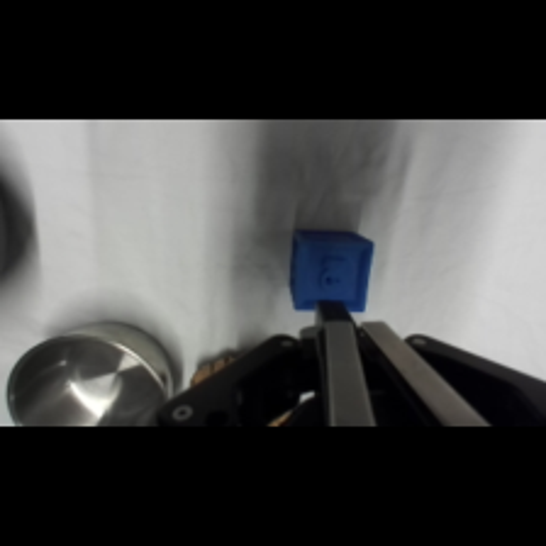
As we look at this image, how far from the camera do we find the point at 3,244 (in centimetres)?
24.4

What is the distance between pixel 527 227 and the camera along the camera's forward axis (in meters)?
0.27

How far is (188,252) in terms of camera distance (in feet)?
0.86

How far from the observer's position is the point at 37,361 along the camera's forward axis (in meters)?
0.25

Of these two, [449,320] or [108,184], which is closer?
[108,184]

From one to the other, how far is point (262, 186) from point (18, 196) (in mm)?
204

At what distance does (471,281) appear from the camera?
279 mm

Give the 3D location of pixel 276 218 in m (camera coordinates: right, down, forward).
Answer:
(0.002, -0.051, 0.257)

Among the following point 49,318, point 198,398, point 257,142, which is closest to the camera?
point 198,398

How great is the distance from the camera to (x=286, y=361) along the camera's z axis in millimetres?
107

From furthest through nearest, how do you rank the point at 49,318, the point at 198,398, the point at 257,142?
the point at 49,318
the point at 257,142
the point at 198,398

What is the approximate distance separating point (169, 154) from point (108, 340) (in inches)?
6.26

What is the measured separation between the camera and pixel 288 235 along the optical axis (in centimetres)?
26.2

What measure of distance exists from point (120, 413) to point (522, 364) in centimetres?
42.0

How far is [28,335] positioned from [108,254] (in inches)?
4.64

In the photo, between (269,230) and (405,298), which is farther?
(405,298)

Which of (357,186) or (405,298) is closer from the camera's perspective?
(357,186)

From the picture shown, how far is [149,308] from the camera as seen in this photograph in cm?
27.7

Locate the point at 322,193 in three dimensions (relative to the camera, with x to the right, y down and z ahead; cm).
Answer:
(4.2, -7.1, 25.2)

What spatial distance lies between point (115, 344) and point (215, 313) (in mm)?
86

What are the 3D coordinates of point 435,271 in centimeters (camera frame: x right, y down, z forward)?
(15.0, -0.5, 27.5)

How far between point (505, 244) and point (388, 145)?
14.5 cm

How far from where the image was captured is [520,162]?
0.25 metres
